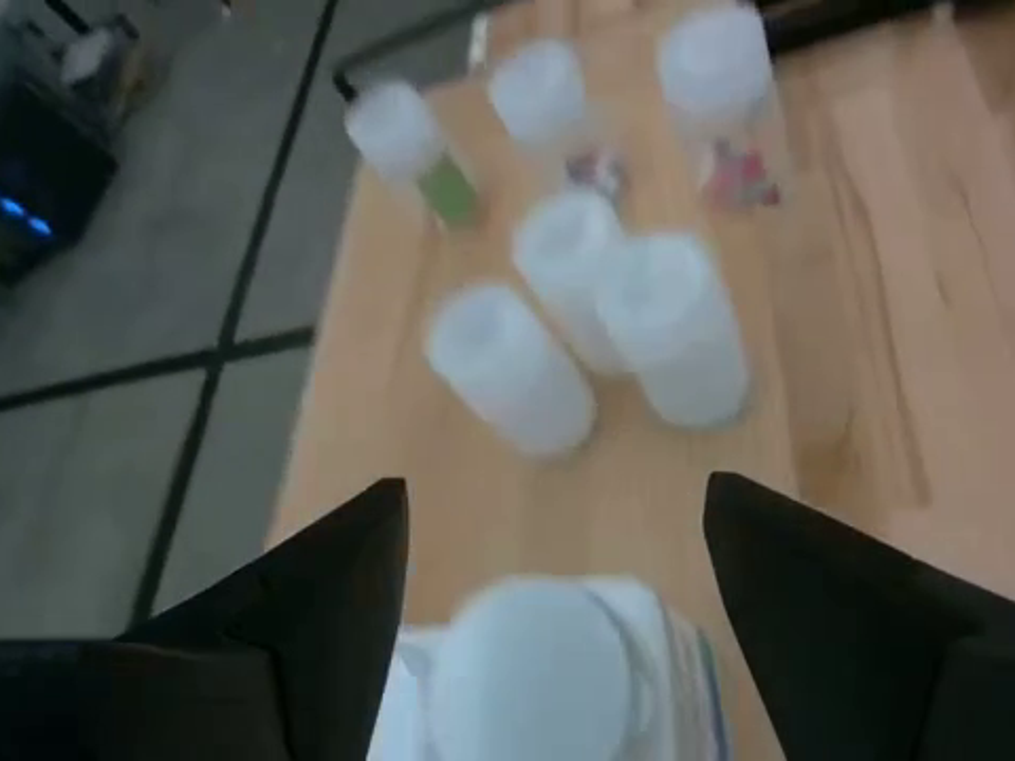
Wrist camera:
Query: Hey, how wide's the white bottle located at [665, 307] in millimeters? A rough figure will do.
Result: 32 mm
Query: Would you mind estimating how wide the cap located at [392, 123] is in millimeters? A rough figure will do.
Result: 32 mm
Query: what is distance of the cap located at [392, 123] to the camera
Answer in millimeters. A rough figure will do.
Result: 269 mm
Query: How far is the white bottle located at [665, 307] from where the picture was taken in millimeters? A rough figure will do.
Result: 173 mm
